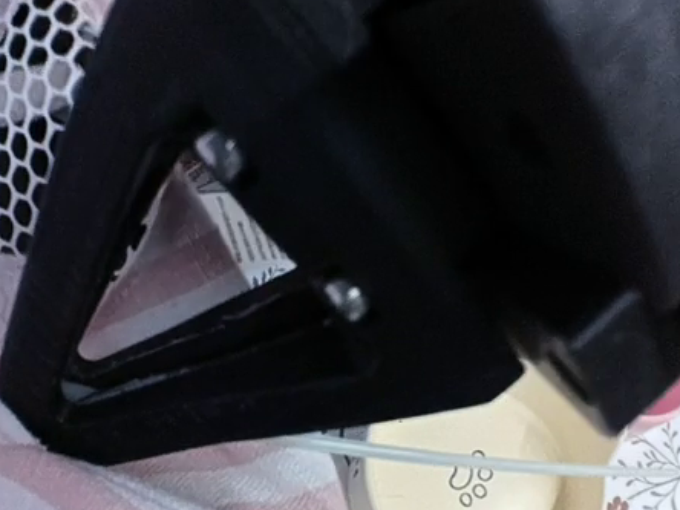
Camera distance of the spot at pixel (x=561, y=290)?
Roughly 46 millimeters from the viewpoint.

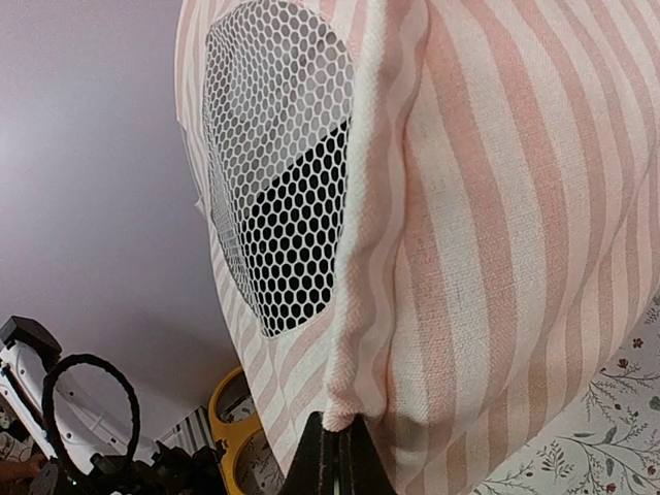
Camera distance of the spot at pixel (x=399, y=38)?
Roughly 74 millimeters from the viewpoint.

